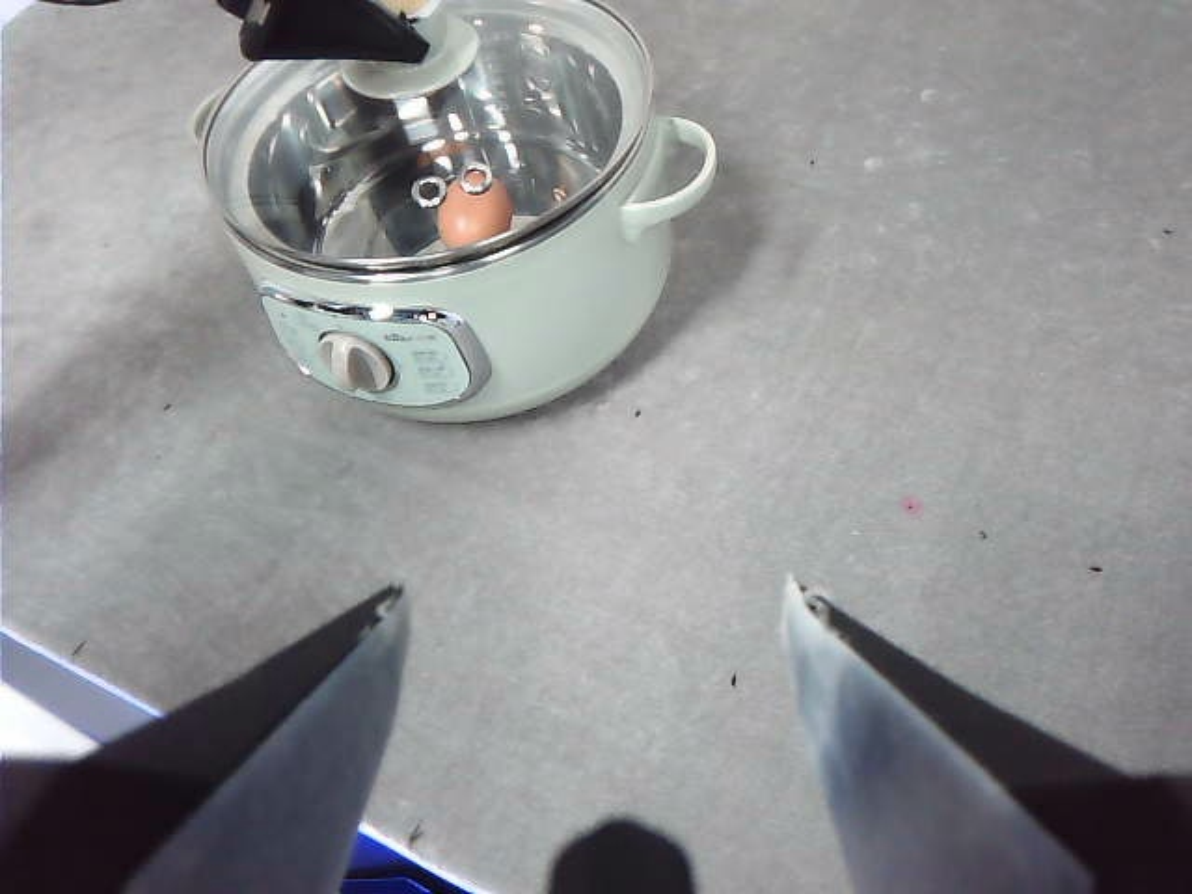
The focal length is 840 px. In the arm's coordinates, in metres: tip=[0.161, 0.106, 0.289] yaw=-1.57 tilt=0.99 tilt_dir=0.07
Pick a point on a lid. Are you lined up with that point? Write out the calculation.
Lid: at (345, 162)
Going straight down, the gripper lands at: (666, 878)
Error right in the picture ≈ -0.178 m
Error up in the picture ≈ 0.369 m
Picture right, in the arm's axes = (cos(yaw), sin(yaw)) = (cos(-1.57), sin(-1.57)) = (0.001, -1.000)
Picture up, in the arm's axes = (-sin(yaw), cos(yaw)) = (1.000, 0.001)
Move = error right × picture right + error up × picture up = -0.178 × (0.001, -1.000) + 0.369 × (1.000, 0.001) = (0.369, 0.178) m
Target = tip + move = (0.161, 0.106) + (0.369, 0.178) = (0.530, 0.284) m
Length of the move = √(0.369² + 0.178²) = 0.410 m
Lined up (within 0.02 m)? 0.410 ≥ 0.02, so no
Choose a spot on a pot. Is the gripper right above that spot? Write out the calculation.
Pot: at (449, 218)
Going straight down, the gripper lands at: (666, 878)
Error right in the picture ≈ -0.109 m
Error up in the picture ≈ 0.316 m
Picture right, in the arm's axes = (cos(yaw), sin(yaw)) = (cos(-1.57), sin(-1.57)) = (0.001, -1.000)
Picture up, in the arm's axes = (-sin(yaw), cos(yaw)) = (1.000, 0.001)
Move = error right × picture right + error up × picture up = -0.109 × (0.001, -1.000) + 0.316 × (1.000, 0.001) = (0.316, 0.109) m
Target = tip + move = (0.161, 0.106) + (0.316, 0.109) = (0.477, 0.215) m
Length of the move = √(0.316² + 0.109²) = 0.334 m
Lined up (within 0.02 m)? 0.334 ≥ 0.02, so no
